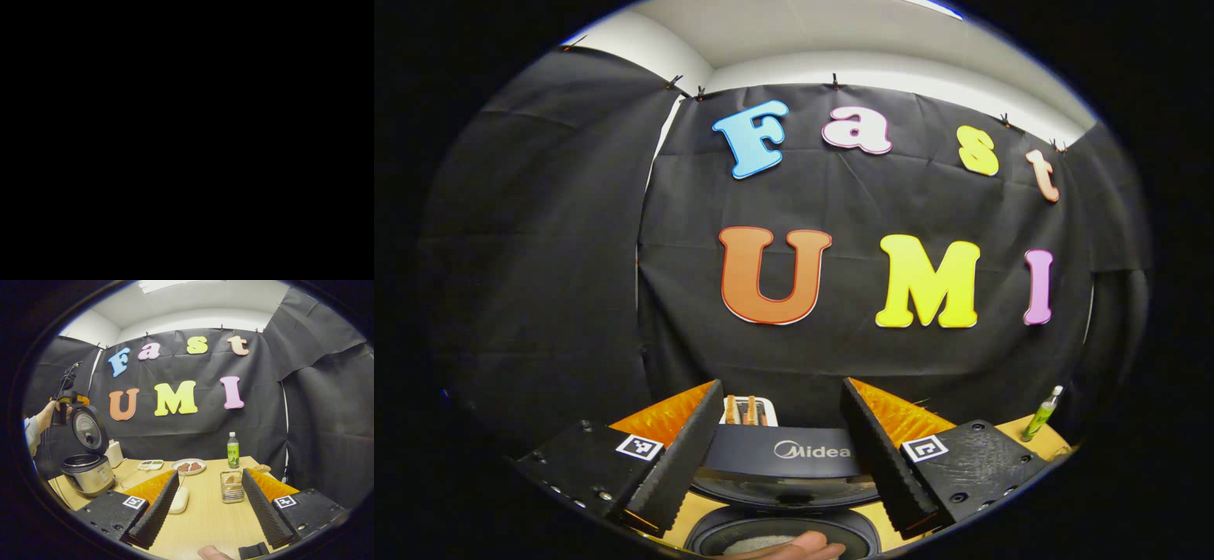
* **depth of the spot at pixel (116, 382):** 102.2 cm
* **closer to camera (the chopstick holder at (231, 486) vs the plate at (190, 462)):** the chopstick holder
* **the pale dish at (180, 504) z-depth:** 28.2 cm
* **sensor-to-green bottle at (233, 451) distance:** 57.7 cm
